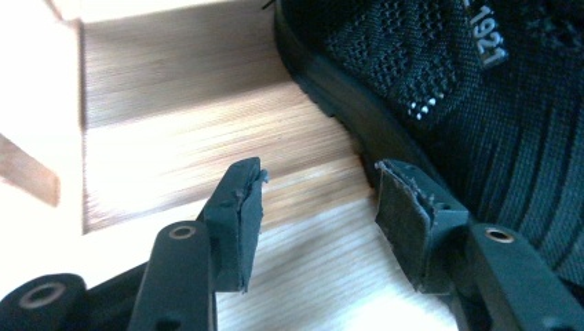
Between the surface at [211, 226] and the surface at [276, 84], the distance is 125 millimeters.
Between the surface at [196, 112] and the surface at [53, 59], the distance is 97 millimeters.
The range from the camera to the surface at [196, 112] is 165 millimeters.
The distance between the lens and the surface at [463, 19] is 86 millimeters.
